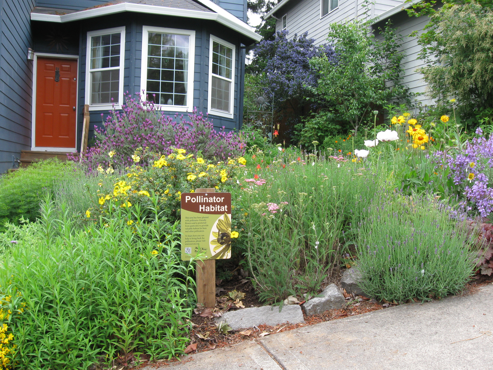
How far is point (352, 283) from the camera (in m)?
2.982
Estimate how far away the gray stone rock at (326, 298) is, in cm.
277.1
